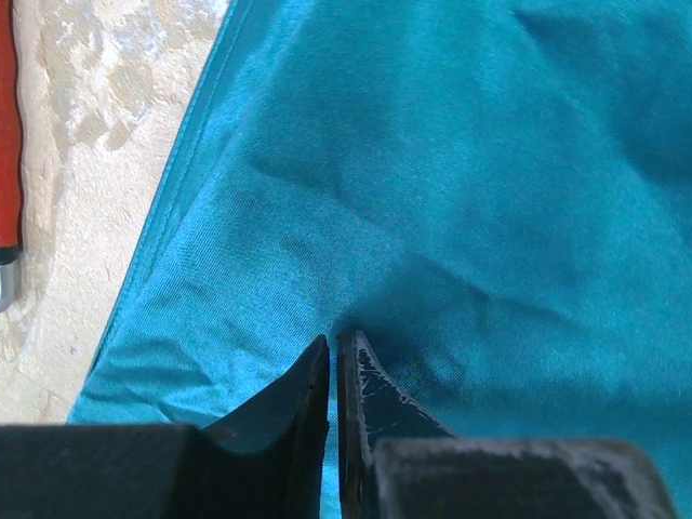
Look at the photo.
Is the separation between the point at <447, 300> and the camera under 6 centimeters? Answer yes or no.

no

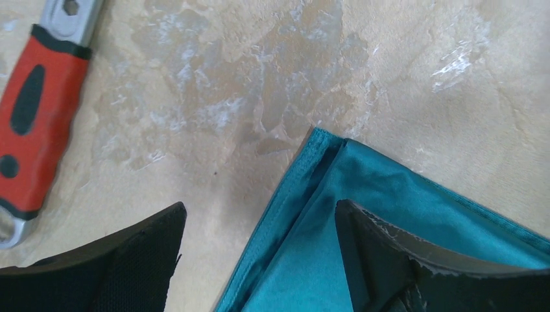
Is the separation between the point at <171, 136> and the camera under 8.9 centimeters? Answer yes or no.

no

